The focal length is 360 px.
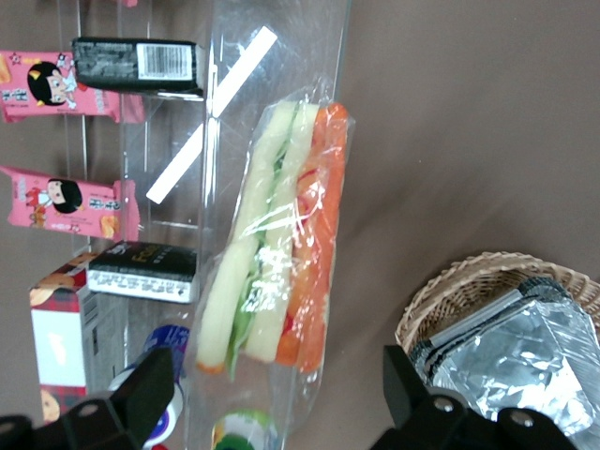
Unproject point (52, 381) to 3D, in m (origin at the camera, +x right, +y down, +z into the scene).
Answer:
(-0.222, 0.137, 0.315)

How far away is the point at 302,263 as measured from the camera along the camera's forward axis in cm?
15.9

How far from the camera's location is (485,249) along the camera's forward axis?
39.0 centimetres

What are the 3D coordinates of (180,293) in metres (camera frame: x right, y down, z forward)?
(-0.088, 0.048, 0.255)

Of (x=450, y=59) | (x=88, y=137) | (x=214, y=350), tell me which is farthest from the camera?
(x=88, y=137)

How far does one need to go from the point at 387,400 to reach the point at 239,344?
0.192 ft

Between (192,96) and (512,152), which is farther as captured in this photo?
(512,152)

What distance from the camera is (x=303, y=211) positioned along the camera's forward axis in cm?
17.0

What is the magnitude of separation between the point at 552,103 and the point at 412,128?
13.6cm

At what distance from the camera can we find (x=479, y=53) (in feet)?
1.105

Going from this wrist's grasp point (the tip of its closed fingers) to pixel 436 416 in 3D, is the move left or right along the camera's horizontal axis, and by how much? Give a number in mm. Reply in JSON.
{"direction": "right", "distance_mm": 43}

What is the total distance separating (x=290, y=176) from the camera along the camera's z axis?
17.9 centimetres

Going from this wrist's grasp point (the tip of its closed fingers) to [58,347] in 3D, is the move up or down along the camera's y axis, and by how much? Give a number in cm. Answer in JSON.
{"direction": "down", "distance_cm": 5.1}

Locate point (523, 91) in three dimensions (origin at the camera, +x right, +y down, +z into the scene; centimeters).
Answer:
(21.1, -12.9, 34.5)

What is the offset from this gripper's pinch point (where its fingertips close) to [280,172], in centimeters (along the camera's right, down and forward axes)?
(-0.2, -8.0, 2.5)

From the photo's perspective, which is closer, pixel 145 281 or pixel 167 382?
pixel 167 382

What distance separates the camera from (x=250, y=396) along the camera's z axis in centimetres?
27.3

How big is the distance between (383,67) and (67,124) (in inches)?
12.68

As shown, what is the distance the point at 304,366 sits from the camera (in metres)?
0.149

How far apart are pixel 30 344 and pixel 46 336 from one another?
0.188 meters

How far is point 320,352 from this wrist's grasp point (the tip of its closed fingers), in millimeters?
17

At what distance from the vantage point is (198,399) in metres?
0.272

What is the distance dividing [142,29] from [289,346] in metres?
0.338

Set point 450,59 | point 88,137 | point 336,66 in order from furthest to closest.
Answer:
point 88,137, point 450,59, point 336,66

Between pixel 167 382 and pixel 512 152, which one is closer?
pixel 167 382

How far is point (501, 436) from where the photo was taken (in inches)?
3.47

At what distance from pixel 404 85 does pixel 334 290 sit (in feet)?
0.739
